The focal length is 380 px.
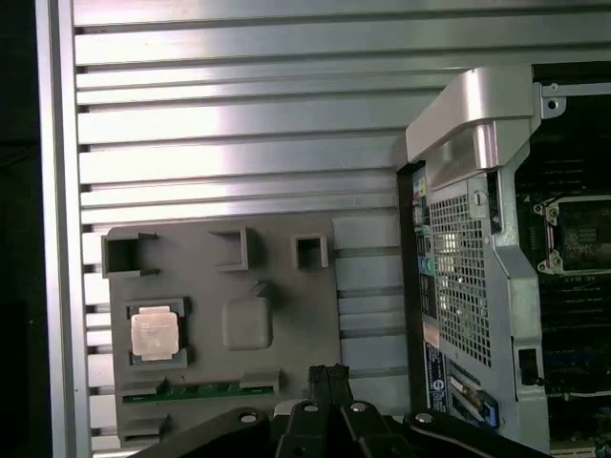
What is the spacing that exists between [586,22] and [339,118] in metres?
0.272

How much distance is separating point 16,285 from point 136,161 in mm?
1135

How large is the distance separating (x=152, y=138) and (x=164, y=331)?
0.616 ft

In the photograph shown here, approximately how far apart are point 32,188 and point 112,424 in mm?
1132

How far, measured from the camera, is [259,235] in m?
0.368

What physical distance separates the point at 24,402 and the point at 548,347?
1442 mm

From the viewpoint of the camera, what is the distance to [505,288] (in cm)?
20.8

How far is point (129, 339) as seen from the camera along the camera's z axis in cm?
36.0

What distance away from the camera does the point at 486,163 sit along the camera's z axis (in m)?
0.216

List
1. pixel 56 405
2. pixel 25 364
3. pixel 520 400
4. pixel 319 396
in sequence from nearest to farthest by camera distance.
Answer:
pixel 319 396
pixel 520 400
pixel 56 405
pixel 25 364

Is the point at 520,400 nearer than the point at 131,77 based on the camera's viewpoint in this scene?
Yes

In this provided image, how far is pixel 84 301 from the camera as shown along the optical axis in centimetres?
37.0

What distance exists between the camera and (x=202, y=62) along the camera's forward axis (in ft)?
1.243

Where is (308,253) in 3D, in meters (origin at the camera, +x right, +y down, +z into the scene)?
(0.004, 0.018, 0.356)

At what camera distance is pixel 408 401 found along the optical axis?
371 millimetres

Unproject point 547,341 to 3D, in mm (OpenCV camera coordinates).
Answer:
(231, 101, 355)

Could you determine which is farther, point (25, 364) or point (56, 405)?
point (25, 364)

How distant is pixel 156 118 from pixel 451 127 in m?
0.282

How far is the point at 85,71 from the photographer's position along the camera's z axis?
0.376 meters

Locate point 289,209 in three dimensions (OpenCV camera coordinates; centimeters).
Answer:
(-1.4, -2.4, 37.4)

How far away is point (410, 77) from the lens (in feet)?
1.243

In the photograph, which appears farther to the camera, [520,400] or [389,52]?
[389,52]

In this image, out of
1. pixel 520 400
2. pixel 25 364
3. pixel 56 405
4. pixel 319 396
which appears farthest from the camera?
pixel 25 364
